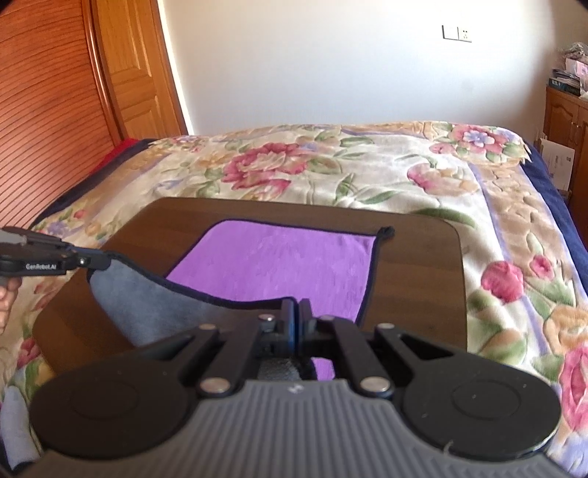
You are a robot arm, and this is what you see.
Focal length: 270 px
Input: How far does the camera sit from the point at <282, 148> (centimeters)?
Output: 79.1 centimeters
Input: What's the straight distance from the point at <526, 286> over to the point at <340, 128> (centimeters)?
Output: 72.1 centimeters
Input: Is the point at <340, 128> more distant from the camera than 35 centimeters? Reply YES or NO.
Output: YES
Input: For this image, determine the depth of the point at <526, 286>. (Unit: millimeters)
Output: 274 millimeters
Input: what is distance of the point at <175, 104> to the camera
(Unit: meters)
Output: 1.736 meters
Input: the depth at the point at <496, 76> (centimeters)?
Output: 98.5 centimeters
